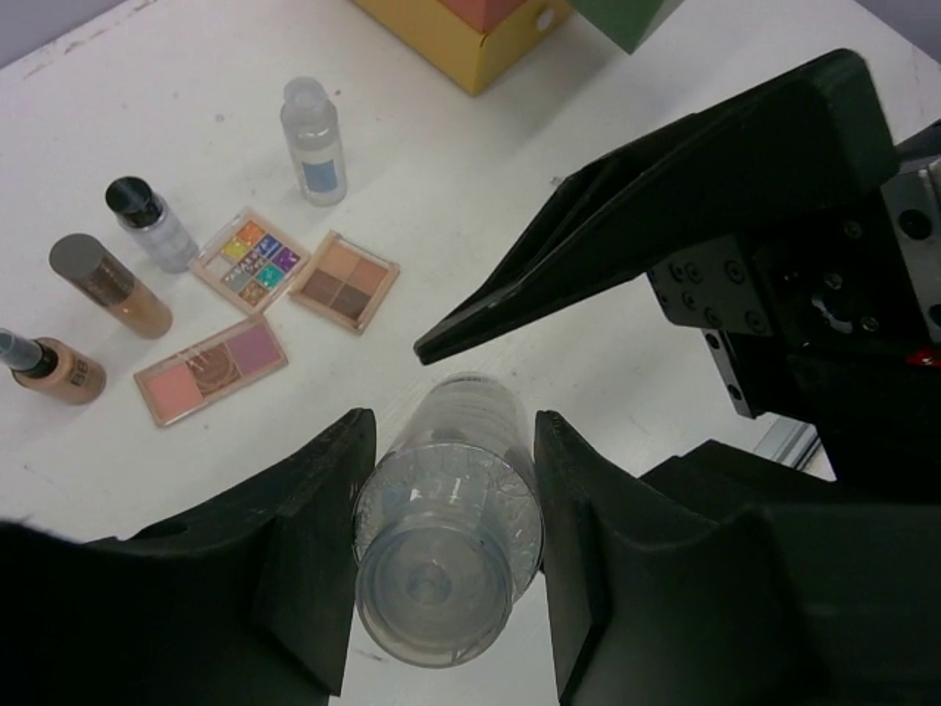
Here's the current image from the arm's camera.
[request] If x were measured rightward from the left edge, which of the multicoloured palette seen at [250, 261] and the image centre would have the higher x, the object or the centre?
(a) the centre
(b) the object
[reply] (a) the centre
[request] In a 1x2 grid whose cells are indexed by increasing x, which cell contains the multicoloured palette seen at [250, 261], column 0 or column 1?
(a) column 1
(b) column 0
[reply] (b) column 0
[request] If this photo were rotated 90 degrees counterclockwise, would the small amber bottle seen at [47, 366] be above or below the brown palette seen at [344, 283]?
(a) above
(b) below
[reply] (b) below
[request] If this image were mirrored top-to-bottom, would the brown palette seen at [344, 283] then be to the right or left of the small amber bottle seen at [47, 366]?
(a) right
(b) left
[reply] (a) right
